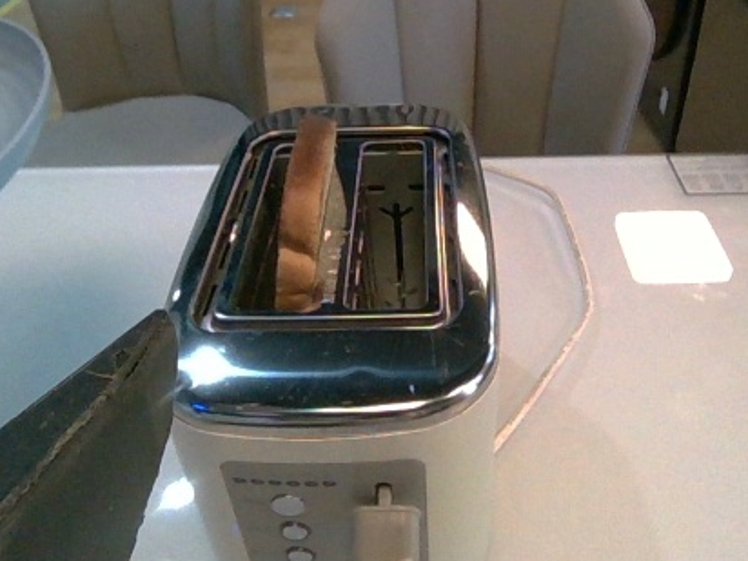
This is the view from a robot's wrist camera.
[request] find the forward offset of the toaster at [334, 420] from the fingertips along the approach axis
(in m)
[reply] 0.116
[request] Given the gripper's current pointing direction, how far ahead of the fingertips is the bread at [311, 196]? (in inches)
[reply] 8.4
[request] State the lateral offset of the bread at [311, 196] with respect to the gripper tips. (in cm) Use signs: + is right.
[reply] -5.7
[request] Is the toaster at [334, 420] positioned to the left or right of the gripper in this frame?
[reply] left
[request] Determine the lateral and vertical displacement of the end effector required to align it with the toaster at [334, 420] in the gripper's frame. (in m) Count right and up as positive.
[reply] (-0.038, -0.148)
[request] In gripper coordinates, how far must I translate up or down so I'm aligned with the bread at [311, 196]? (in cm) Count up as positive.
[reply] -10.8
